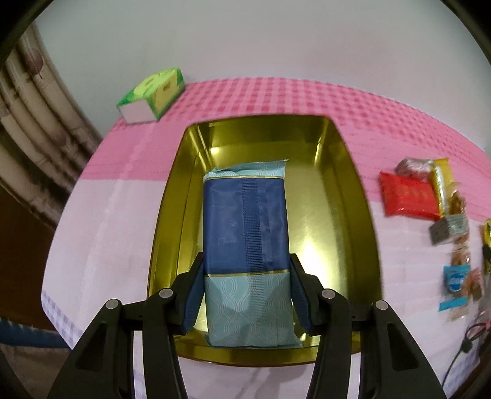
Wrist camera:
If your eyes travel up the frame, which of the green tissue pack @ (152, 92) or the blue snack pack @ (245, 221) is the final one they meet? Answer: the green tissue pack
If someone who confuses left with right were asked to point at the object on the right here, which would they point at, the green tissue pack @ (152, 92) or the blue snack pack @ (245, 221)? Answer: the green tissue pack
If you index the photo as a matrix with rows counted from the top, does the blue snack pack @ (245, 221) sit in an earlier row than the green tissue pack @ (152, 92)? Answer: no
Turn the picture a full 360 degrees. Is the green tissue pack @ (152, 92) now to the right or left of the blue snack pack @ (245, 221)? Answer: left
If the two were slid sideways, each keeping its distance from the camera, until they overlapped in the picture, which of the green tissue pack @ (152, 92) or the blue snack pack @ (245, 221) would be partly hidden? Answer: the green tissue pack
